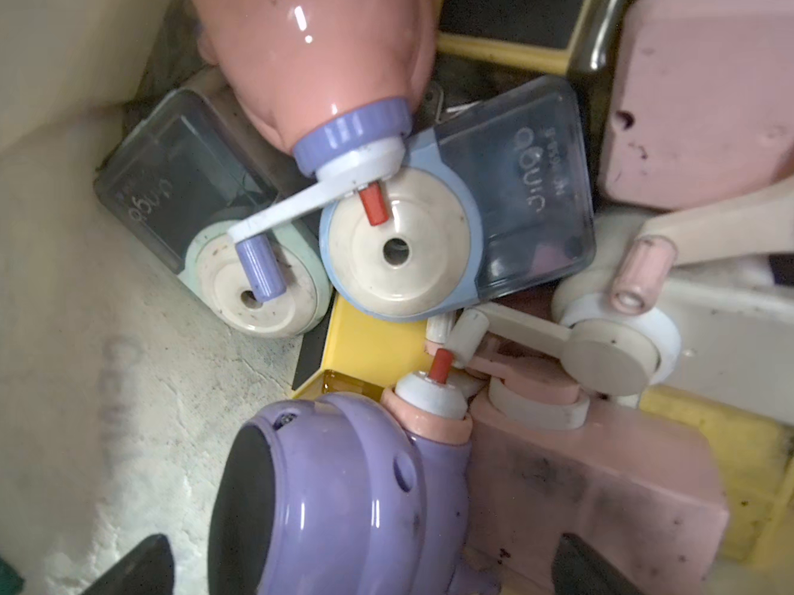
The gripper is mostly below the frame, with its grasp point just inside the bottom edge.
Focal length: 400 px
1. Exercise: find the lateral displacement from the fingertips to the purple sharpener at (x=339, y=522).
0.007 meters left
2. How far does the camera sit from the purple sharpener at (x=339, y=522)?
0.105 meters
